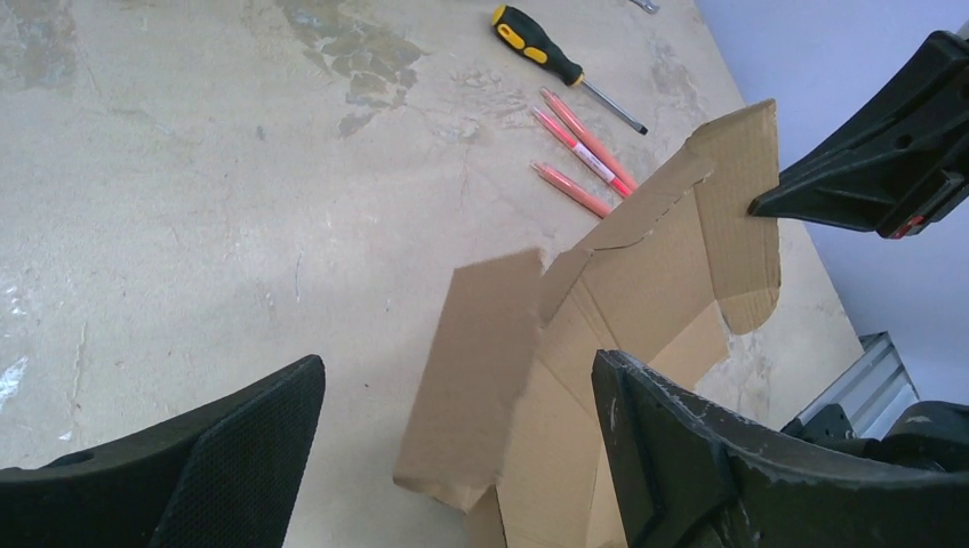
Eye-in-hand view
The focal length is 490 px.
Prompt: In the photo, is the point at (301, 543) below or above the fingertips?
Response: below

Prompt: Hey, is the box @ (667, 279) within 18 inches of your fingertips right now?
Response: yes

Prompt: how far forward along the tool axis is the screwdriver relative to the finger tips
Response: about 15 inches

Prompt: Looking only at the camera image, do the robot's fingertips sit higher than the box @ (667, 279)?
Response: no

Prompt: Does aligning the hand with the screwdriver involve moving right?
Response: yes

